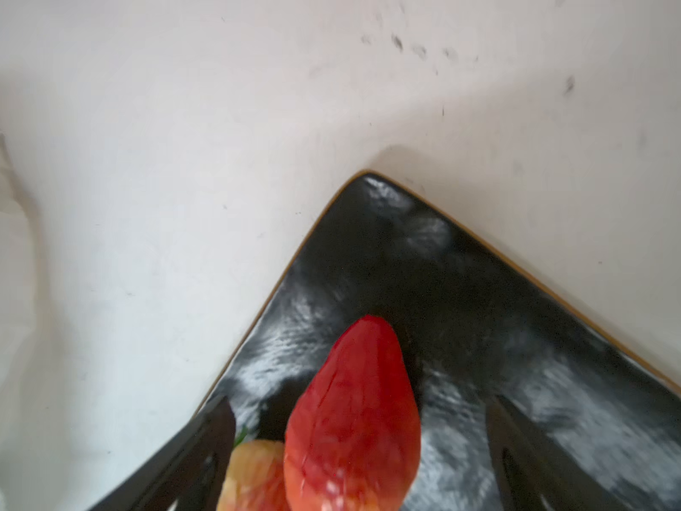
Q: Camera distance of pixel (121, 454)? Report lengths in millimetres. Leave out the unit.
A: 212
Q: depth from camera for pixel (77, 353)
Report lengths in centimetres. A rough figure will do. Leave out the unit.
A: 23
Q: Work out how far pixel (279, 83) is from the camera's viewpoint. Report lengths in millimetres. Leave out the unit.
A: 184
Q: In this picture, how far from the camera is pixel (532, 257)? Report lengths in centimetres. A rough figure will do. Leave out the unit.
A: 13
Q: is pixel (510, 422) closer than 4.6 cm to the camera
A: no
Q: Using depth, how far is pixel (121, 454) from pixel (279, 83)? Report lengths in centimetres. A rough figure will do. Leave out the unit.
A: 26
